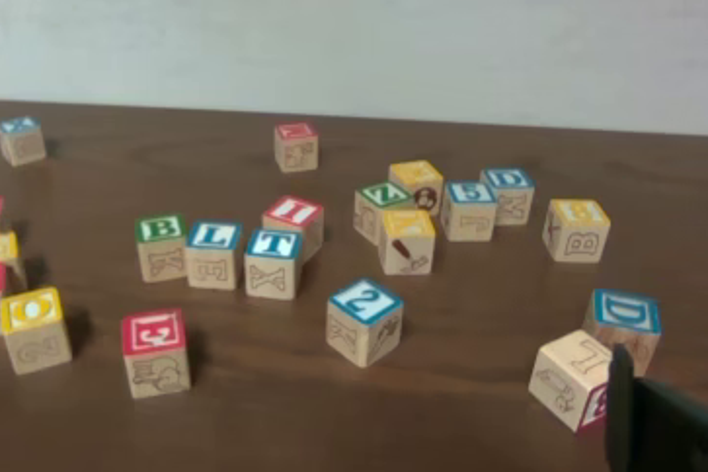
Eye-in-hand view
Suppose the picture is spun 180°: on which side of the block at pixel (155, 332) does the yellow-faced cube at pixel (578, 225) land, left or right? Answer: left
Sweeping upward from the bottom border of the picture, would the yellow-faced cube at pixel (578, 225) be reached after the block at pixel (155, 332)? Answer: yes
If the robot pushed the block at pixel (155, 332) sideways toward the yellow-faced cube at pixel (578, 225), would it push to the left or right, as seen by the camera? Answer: right
